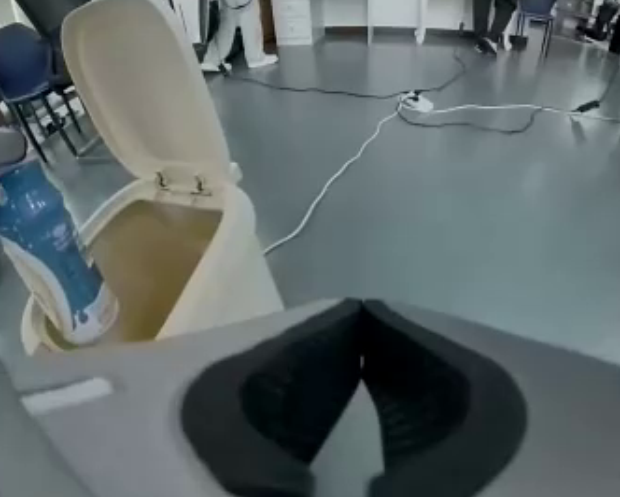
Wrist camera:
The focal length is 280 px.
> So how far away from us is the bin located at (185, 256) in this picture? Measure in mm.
447mm
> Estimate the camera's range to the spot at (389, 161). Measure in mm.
984mm
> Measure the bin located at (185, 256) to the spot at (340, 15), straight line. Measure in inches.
135.6in
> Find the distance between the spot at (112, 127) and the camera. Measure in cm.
30.7cm
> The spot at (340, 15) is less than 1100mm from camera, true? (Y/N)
N
